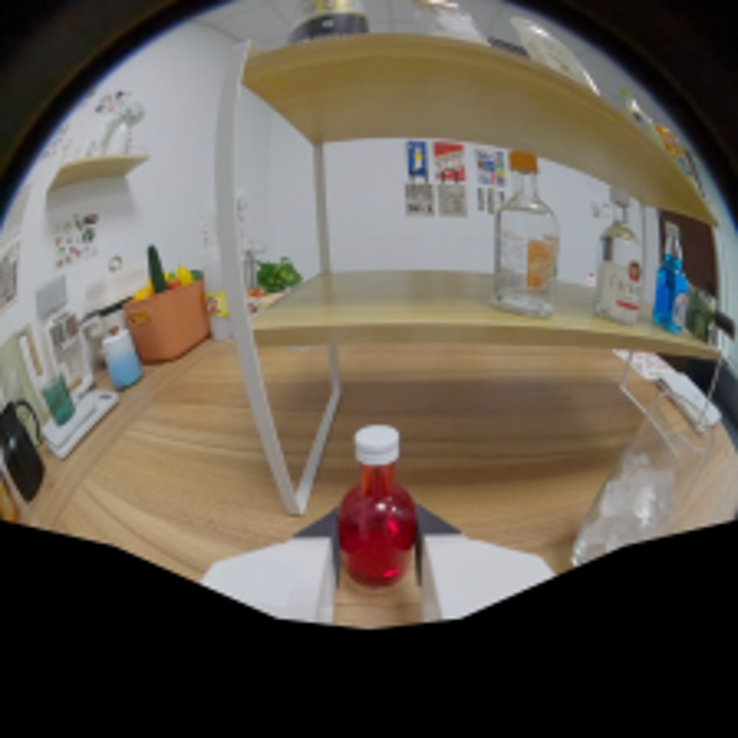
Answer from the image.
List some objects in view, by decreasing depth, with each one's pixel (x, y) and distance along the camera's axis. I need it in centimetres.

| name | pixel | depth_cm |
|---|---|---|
| green plant | [275, 278] | 124.9 |
| orange basket | [172, 324] | 49.3 |
| wooden wall shelf | [390, 304] | 16.5 |
| clear glass bottle | [525, 228] | 11.8 |

